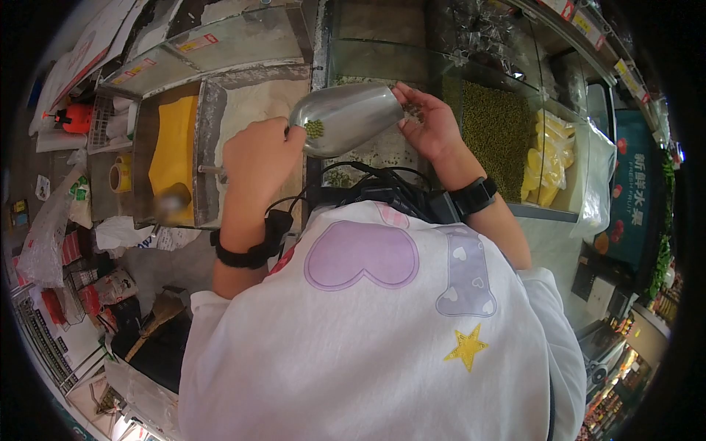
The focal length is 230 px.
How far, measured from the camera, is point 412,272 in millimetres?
153

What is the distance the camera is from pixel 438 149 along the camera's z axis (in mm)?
267

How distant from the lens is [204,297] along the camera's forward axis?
0.829 ft

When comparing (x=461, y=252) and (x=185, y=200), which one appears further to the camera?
(x=185, y=200)

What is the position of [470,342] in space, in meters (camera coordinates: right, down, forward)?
(0.087, 0.083, 0.123)

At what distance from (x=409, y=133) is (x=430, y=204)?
0.111m

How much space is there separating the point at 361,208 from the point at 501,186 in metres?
0.523

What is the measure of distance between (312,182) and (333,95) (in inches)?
8.02

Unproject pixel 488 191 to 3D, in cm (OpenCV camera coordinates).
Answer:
(18.0, -3.8, 23.9)

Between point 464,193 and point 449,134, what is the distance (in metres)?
0.081

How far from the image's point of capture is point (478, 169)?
25.2cm

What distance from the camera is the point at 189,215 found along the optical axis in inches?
20.24

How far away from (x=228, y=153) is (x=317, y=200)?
249mm

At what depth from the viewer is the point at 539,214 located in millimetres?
652

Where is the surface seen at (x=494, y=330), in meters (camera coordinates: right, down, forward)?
(0.110, 0.079, 0.124)

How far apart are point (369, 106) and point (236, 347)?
307mm

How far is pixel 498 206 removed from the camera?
0.238m

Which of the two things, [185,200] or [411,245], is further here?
[185,200]

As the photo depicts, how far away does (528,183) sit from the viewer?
0.518m

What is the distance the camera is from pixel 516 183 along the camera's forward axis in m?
0.499
